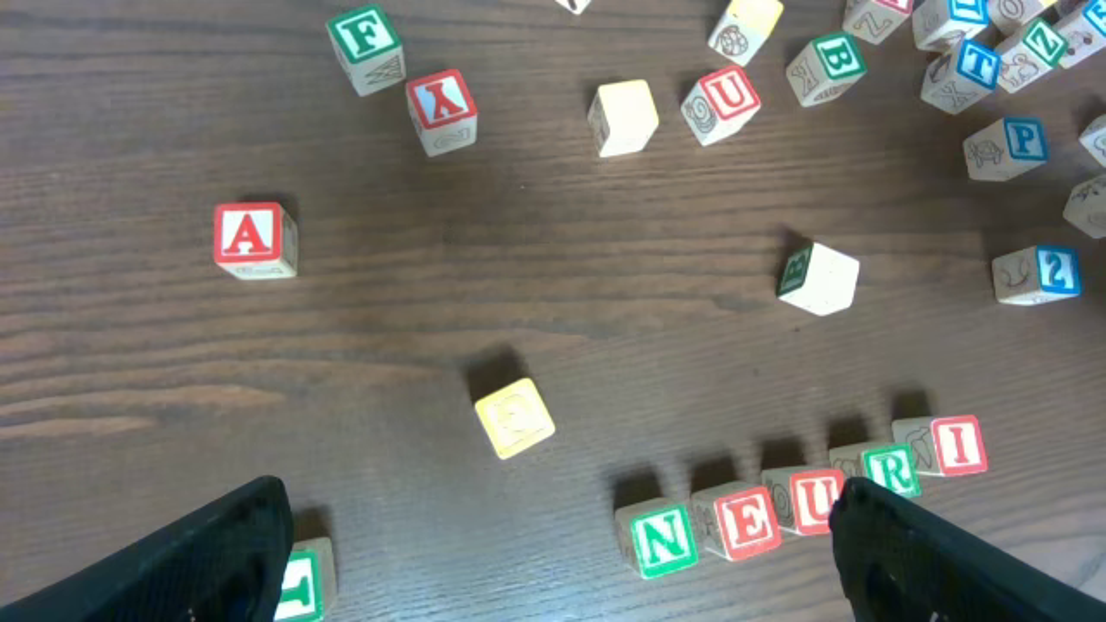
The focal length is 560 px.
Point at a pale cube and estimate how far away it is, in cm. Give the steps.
Pixel: (823, 270)
Endpoints: (787, 267), (853, 293)
Span in pixels = √((853 − 787)² + (293 − 267)²) = 71 px
Real span ≈ 3.8 cm
Depth = focal length × real span ÷ span in pixels = 560 × 3.8 ÷ 71 = 30.0 cm
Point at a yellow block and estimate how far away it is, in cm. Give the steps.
Pixel: (515, 420)
Endpoints: (501, 389), (529, 446)
Span in pixels = √((529 − 501)² + (446 − 389)²) = 64 px
Real span ≈ 3.0 cm
Depth = focal length × real span ÷ span in pixels = 560 × 3.0 ÷ 64 = 26.2 cm
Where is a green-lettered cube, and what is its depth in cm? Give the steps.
Pixel: (367, 42)
Endpoints: (339, 61), (398, 37)
Span in pixels = √((398 − 339)² + (61 − 37)²) = 64 px
Real span ≈ 3.4 cm
Depth = focal length × real span ÷ span in pixels = 560 × 3.4 ÷ 64 = 29.8 cm
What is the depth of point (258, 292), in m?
0.29
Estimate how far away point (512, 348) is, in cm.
30.7
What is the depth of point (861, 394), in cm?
33.7
